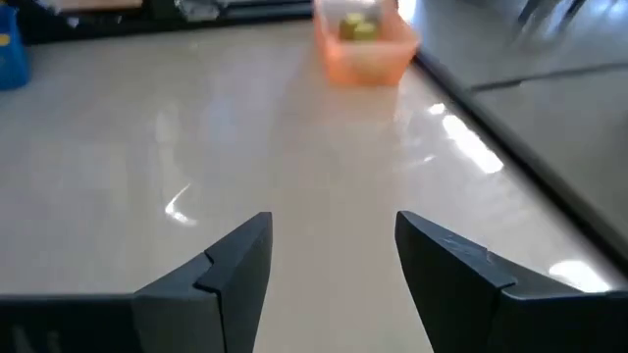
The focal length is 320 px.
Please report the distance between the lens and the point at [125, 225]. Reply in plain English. In this image, the depth of the point at [125, 225] is roughly 28.6 cm.
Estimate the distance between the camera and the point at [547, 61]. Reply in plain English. The camera sees the point at [547, 61] at a depth of 218.6 cm.
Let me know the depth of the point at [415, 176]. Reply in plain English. The scene depth at the point at [415, 176] is 35.1 cm.
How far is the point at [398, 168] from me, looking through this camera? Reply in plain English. The distance between the camera and the point at [398, 168] comes out to 35.8 cm.
